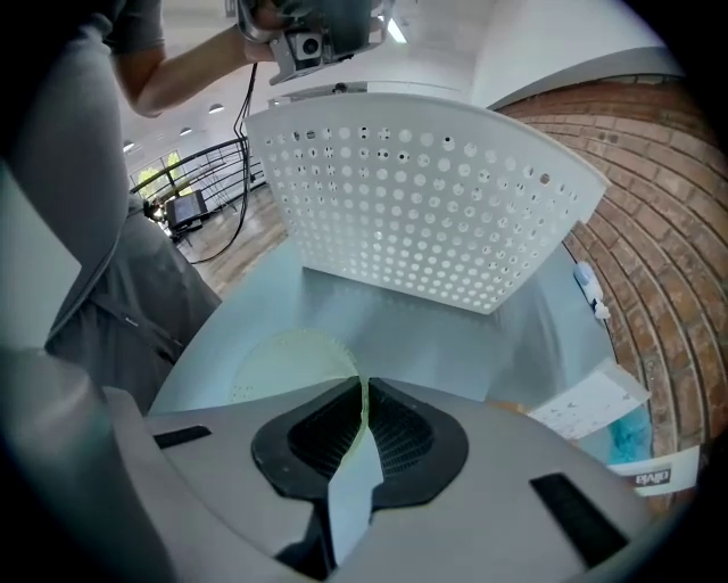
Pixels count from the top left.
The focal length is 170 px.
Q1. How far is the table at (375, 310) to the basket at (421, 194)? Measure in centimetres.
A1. 14.4

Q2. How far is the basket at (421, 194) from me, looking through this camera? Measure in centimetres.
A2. 13.2

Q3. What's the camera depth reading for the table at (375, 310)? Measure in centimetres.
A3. 22.1

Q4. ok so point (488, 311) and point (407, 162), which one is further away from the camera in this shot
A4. point (488, 311)

